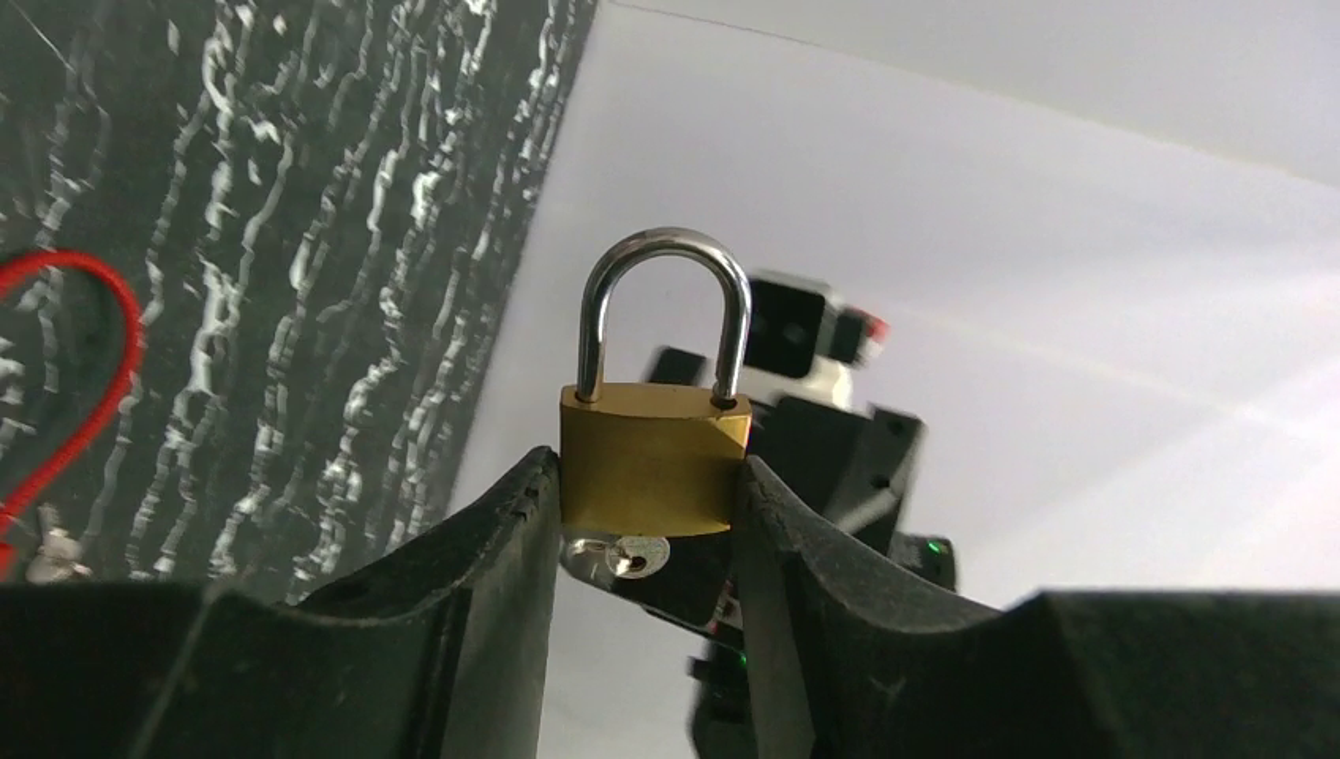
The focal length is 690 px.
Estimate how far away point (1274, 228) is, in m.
0.68
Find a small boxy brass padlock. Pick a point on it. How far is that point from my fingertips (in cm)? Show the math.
Where the fingertips would meet: pixel (646, 467), depth ≈ 14.9 cm
Small boxy brass padlock: pixel (653, 438), depth ≈ 13.2 cm
Forward = object depth - fingertip depth = 13.2 - 14.9 = -1.7 cm
Right of the fingertips ≈ 0.2 cm
Down from the fingertips ≈ -0.8 cm
Straight-line distance = √(forward² + right² + down²) = √((-1.7)² + 0.2² + (-0.8)²) = 1.9 cm
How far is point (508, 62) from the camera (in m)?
0.55
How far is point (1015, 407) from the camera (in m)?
0.72
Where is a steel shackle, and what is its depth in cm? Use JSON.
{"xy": [667, 241], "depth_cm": 12.0}
